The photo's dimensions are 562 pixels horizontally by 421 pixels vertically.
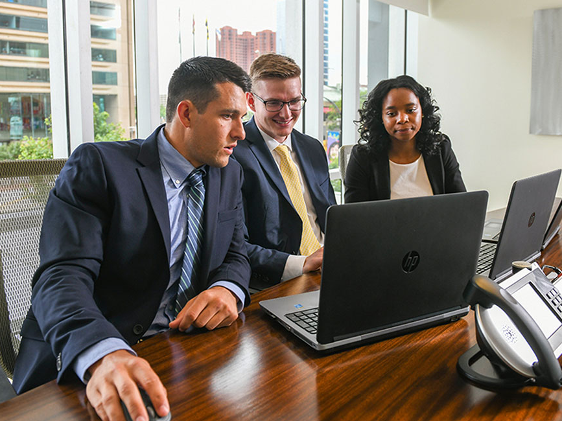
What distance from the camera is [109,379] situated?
0.81 meters

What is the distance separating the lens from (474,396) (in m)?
0.88

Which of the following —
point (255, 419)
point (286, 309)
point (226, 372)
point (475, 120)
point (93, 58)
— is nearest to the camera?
point (255, 419)

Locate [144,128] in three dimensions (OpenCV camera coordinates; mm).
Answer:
(-735, -440, 2821)

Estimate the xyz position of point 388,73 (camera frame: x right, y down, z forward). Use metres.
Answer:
(1.02, -1.31, 5.04)

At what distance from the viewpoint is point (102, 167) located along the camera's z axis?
4.14 feet

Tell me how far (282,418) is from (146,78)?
7.59 ft

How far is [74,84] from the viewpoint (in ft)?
8.12

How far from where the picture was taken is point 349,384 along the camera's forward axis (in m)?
0.91

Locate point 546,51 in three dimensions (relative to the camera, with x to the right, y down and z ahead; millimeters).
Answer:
(2141, -1286, 4295)

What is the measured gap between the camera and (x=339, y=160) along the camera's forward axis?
2.82 m

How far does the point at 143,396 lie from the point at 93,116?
2.03 m

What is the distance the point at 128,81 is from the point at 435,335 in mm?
2179

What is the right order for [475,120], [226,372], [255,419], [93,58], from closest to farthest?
[255,419] < [226,372] < [93,58] < [475,120]

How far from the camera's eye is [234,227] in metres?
1.54

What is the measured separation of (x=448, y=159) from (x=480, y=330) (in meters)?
1.69

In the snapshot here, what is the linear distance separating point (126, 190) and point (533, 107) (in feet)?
13.4

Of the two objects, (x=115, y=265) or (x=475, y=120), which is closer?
(x=115, y=265)

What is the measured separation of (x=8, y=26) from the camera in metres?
2.36

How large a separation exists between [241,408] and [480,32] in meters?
4.62

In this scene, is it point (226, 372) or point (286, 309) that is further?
point (286, 309)

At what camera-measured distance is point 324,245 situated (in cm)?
95

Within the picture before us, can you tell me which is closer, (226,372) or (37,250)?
(226,372)
